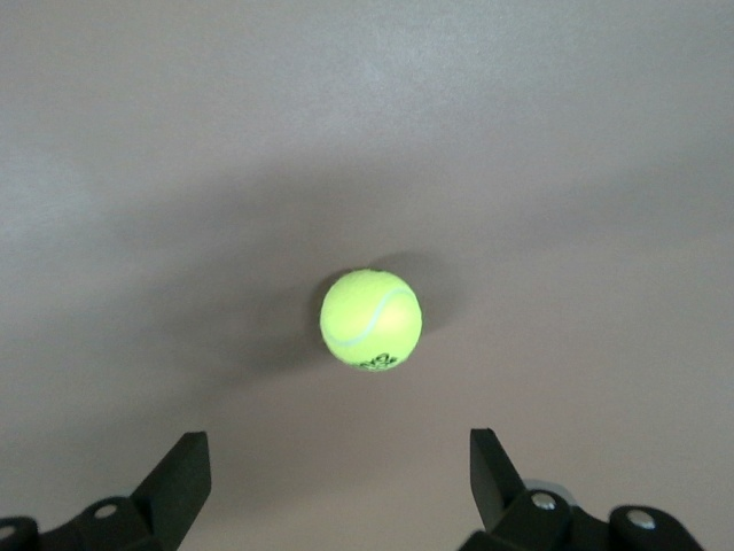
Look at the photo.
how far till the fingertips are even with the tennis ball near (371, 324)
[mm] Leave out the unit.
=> 119
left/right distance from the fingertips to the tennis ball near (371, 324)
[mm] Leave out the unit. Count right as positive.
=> 13
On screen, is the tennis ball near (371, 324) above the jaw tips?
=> yes
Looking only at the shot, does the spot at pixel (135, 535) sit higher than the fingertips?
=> no
